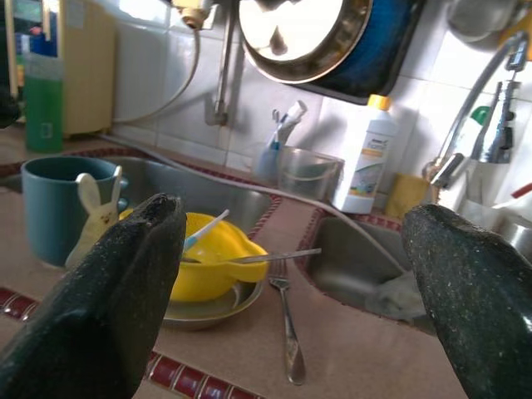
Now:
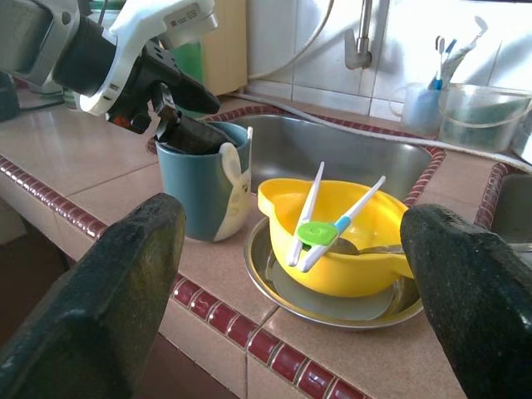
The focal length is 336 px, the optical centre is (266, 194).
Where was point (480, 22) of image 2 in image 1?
[301, 104]
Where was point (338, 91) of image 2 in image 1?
[199, 143]
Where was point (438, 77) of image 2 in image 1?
[276, 140]
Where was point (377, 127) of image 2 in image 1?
[231, 176]
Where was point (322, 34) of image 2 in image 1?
[185, 93]
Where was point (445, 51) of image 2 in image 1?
[280, 121]
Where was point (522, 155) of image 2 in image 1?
[333, 203]
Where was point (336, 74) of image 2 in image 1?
[197, 128]
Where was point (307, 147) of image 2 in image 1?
[169, 190]
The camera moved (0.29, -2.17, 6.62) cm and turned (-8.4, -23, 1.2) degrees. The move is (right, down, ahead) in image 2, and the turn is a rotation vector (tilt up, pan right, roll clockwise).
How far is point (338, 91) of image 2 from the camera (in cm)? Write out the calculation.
In image 1: (199, 143)
Lens distortion: small
Corrected for the turn = (199, 143) rotated by (8.4, 23, -1.2) degrees = (334, 90)
Parallax in x = 334 - 338 = -4 px, too small to triangulate
Estimated depth: about 71.6 cm
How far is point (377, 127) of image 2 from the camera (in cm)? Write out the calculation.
In image 1: (231, 176)
Lens distortion: small
Corrected for the turn = (231, 176) rotated by (8.4, 23, -1.2) degrees = (369, 123)
Parallax in x = 369 - 377 = -8 px, too small to triangulate
Estimated depth: about 62.7 cm
